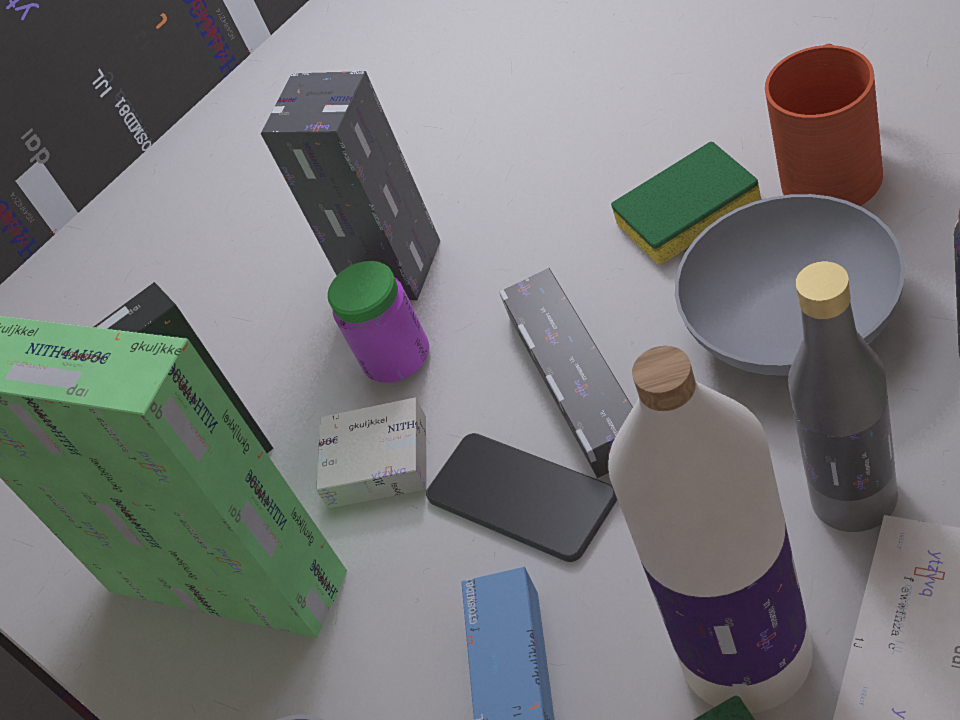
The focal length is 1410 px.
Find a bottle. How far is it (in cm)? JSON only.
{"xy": [711, 535], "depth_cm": 75.0}
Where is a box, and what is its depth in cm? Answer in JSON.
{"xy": [372, 453], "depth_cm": 110.3}
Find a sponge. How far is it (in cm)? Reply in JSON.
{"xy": [684, 201], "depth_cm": 118.0}
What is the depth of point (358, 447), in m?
1.111
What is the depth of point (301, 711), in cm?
100.8
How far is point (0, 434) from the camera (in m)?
0.937
